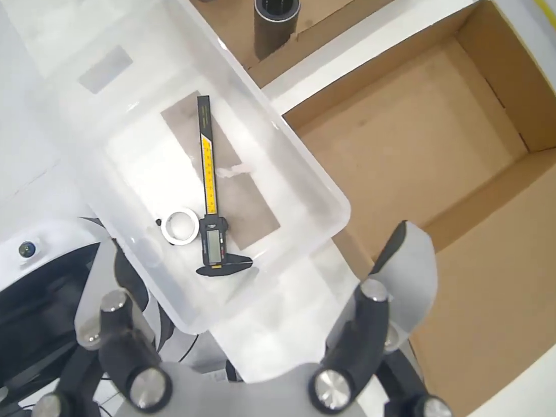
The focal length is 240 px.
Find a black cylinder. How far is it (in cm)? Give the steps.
Pixel: (274, 17)
Edges: (253, 21), (296, 22)
Size in the image = sqrt((296 - 253)^2 + (22 - 21)^2) = 43 px
Real size ≈ 4.8 cm
Distance = focal length * real size / size in the image = 240 * 4.8 / 43 = 26.8 cm
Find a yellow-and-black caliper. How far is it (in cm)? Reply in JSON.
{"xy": [207, 186], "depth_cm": 31.2}
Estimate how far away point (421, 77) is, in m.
0.315
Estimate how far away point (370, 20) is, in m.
0.317
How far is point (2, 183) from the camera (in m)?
1.044
